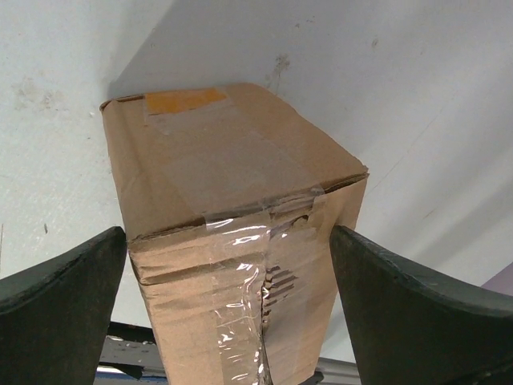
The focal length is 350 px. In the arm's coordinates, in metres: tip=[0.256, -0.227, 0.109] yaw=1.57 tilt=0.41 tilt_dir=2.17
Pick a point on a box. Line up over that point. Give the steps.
Box: pixel (240, 184)
Where the gripper would land: (226, 234)
Offset right in the picture ≈ 0.005 m
Offset up in the picture ≈ 0.025 m
Picture right, in the arm's axes = (cos(yaw), sin(yaw)) = (cos(1.57), sin(1.57)) = (0.001, 1.000)
Picture up, in the arm's axes = (-sin(yaw), cos(yaw)) = (-1.000, 0.001)
Move = offset right * picture right + offset up * picture up = 0.005 * (0.001, 1.000) + 0.025 * (-1.000, 0.001) = (-0.025, 0.005) m
Goal = tip + move = (0.256, -0.227) + (-0.025, 0.005) = (0.231, -0.222) m
Length of the move = sqrt((-0.025)^2 + 0.005^2) = 0.025 m
Lined up to begin with (within 0.02 m)? 0.025 >= 0.02, so no
